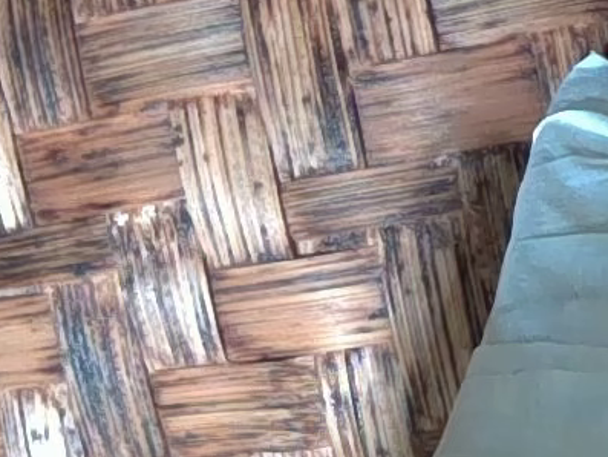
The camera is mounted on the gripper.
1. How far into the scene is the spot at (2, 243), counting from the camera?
It's 17.4 centimetres away.
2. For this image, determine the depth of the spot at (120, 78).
I'd estimate 16.5 centimetres.
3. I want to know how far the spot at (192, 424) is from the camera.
Somewhere near 16.8 centimetres.
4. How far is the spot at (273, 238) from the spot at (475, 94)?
Around 3.8 centimetres.
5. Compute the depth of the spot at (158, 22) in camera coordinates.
About 16.2 centimetres.
